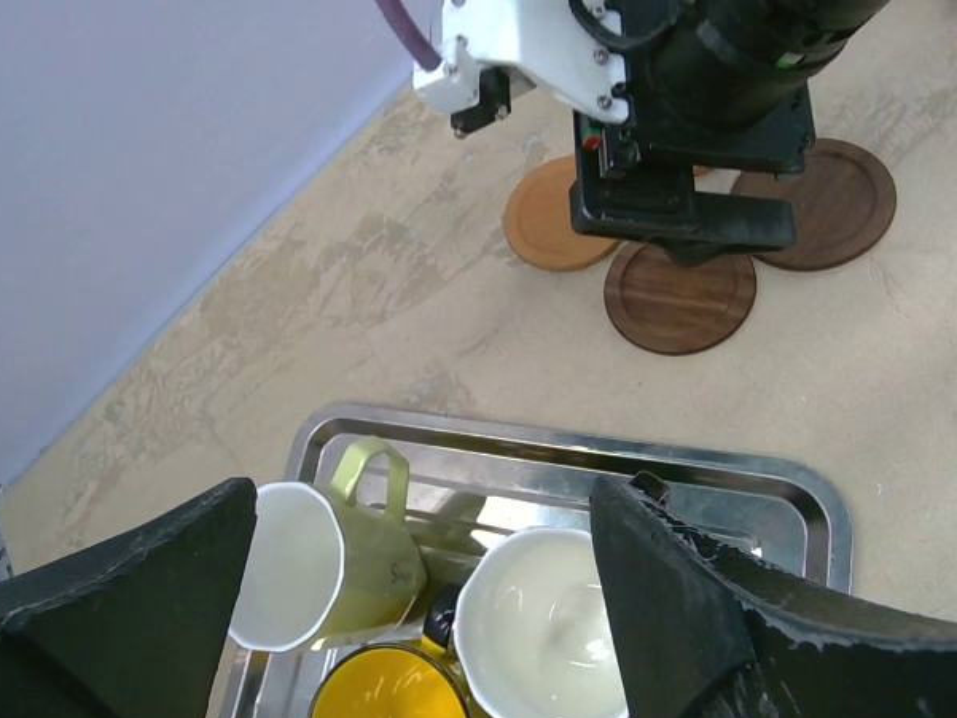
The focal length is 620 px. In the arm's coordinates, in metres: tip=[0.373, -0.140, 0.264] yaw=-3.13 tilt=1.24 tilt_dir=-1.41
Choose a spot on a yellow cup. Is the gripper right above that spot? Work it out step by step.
Yellow cup: at (392, 704)
Going straight down, the gripper lands at: (597, 575)
Offset right in the picture: about -0.095 m
Offset up in the picture: about -0.065 m
Picture right, in the arm's axes = (cos(yaw), sin(yaw)) = (cos(-3.13), sin(-3.13)) = (-1.000, -0.012)
Picture up, in the arm's axes = (-sin(yaw), cos(yaw)) = (0.012, -1.000)
Move = offset right * picture right + offset up * picture up = -0.095 * (-1.000, -0.012) + (-0.065) * (0.012, -1.000) = (0.094, 0.066) m
Target = tip + move = (0.373, -0.140) + (0.094, 0.066) = (0.467, -0.074) m
Length of the move = sqrt(0.094^2 + 0.066^2) = 0.115 m
Lined up (within 0.02 m)? 0.115 >= 0.02, so no
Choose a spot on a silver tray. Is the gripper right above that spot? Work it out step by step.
Silver tray: at (488, 481)
Going straight down, the gripper lands at: (597, 575)
Offset right in the picture: about -0.064 m
Offset up in the picture: about 0.060 m
Picture right, in the arm's axes = (cos(yaw), sin(yaw)) = (cos(-3.13), sin(-3.13)) = (-1.000, -0.012)
Picture up, in the arm's axes = (-sin(yaw), cos(yaw)) = (0.012, -1.000)
Move = offset right * picture right + offset up * picture up = -0.064 * (-1.000, -0.012) + 0.060 * (0.012, -1.000) = (0.065, -0.059) m
Target = tip + move = (0.373, -0.140) + (0.065, -0.059) = (0.438, -0.199) m
Length of the move = sqrt(0.065^2 + (-0.059)^2) = 0.088 m
Lined up (within 0.02 m)? 0.088 >= 0.02, so no
